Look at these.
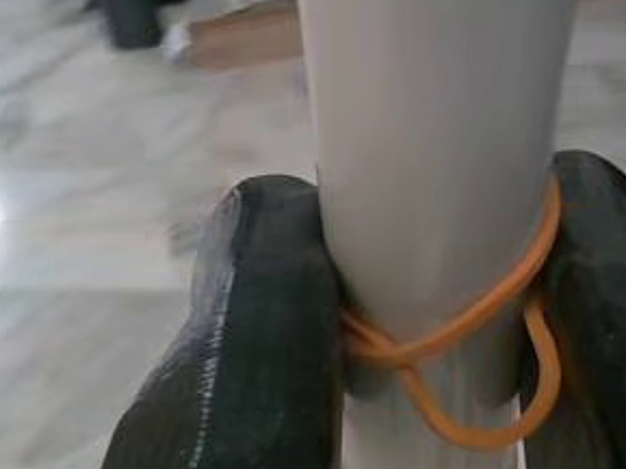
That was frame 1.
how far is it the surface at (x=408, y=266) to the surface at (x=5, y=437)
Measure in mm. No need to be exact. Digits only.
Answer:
1114
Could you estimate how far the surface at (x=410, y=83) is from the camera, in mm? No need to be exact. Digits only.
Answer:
65
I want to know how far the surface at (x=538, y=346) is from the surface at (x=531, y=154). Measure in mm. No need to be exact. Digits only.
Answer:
17
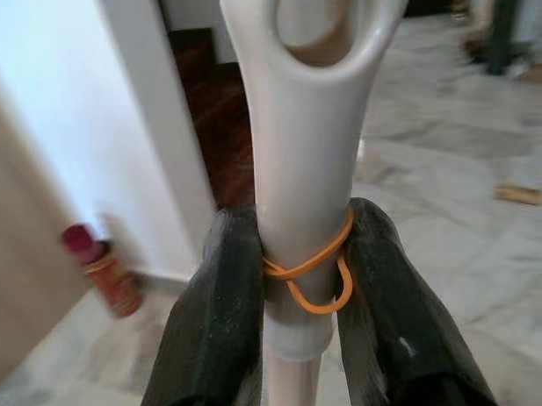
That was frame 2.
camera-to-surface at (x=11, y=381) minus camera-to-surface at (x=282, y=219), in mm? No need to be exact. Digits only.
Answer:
853
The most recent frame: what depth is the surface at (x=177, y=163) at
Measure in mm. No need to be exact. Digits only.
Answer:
867
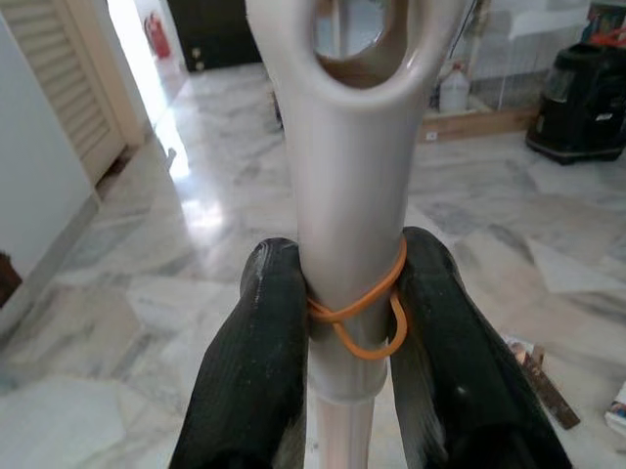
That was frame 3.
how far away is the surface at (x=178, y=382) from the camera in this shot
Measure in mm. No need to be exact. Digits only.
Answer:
968
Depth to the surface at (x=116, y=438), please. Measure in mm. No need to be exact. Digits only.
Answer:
873
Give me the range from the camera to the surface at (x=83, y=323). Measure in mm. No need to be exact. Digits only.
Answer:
1170
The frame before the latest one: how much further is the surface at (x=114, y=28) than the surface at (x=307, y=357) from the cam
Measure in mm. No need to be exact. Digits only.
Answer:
566
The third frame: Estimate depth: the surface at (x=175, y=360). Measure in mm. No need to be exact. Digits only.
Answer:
1020
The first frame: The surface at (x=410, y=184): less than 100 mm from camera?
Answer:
Yep.
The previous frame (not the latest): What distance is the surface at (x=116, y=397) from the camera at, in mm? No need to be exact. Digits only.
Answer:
862
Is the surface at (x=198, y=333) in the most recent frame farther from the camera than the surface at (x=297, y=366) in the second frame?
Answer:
Yep.
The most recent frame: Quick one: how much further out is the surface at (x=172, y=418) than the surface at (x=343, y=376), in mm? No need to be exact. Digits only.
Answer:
798
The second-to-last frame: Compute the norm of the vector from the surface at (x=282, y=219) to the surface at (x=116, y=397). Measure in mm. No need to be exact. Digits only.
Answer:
990
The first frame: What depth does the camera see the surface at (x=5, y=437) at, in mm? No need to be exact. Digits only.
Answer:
1097
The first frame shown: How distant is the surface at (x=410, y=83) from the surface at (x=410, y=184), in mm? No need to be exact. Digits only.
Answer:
9
